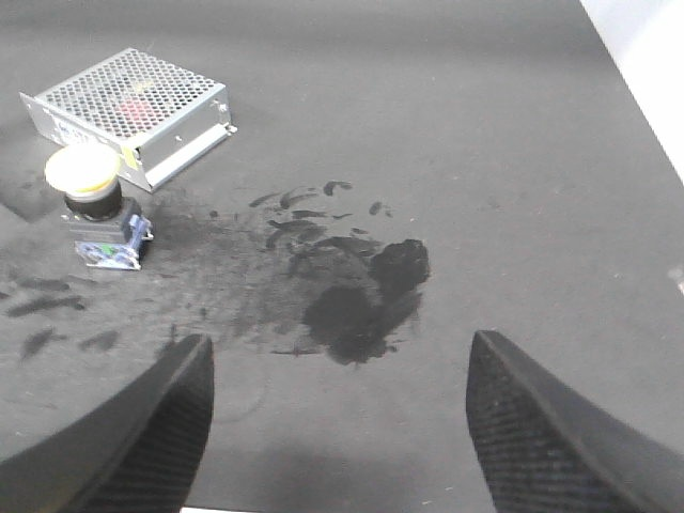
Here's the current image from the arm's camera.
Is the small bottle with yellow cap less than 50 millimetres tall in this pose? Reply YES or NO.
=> NO
